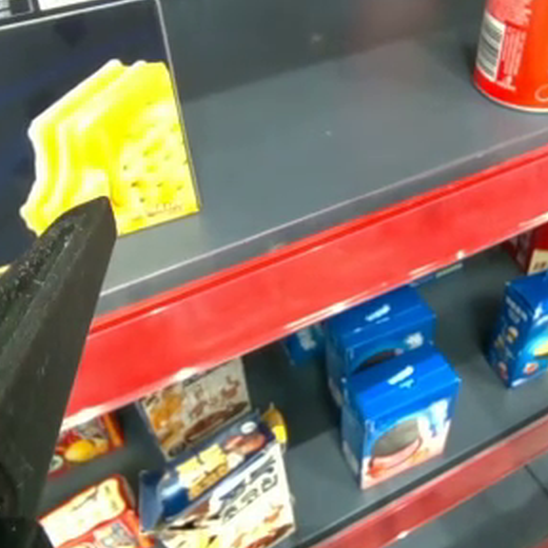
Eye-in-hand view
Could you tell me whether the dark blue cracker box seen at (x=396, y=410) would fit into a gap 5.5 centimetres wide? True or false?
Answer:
False.
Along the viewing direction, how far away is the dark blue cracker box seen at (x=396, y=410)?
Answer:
~20.5 inches.
